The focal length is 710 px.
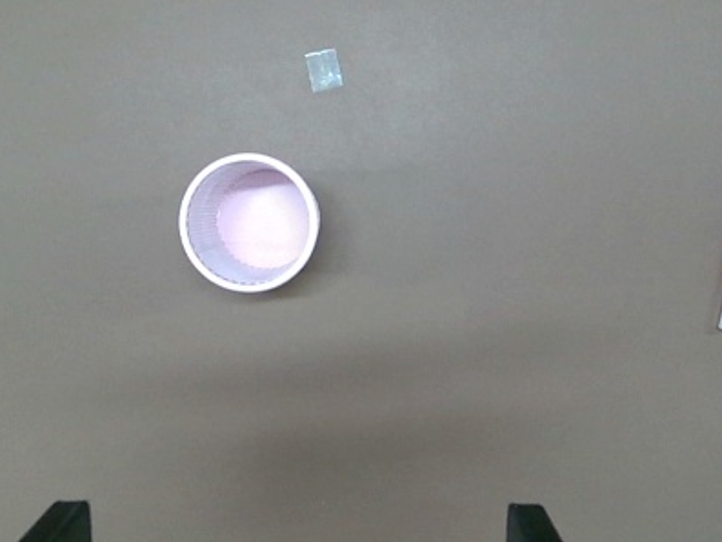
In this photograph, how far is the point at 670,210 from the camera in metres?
0.544

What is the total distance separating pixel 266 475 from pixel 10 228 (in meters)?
0.279

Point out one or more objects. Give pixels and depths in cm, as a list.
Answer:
- small pale scrap (324, 73): 52.5 cm

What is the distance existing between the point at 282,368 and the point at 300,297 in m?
0.059

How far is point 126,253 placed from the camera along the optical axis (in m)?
0.540

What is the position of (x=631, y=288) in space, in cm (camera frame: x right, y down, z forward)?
(21.0, 1.3, 55.2)

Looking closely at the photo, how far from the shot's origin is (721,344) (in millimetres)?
559

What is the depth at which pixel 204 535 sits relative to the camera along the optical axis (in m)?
0.572

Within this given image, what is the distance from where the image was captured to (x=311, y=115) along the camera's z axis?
0.529 meters

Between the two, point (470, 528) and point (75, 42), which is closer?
point (75, 42)

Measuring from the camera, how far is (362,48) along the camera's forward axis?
0.523m

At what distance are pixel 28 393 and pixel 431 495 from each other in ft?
1.089

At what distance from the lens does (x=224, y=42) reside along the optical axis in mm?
521

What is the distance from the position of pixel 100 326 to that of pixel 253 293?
12.3 centimetres

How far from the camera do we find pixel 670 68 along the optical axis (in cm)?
53.0

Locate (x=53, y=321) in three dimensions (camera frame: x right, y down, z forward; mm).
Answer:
(-241, 39, 546)
